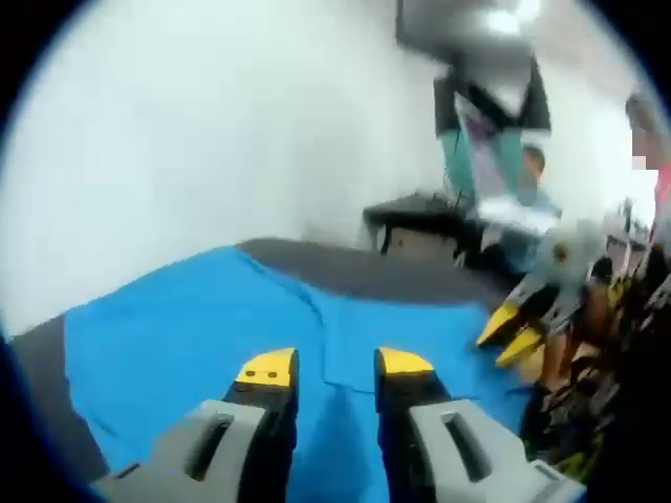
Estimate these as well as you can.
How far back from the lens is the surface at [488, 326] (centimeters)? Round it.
roughly 18cm

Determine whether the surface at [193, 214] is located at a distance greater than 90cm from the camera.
no

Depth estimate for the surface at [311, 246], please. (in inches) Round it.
roughly 22in

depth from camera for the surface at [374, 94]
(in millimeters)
roughly 1061mm

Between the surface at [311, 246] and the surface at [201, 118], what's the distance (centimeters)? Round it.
roughly 48cm

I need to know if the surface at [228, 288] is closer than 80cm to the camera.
yes

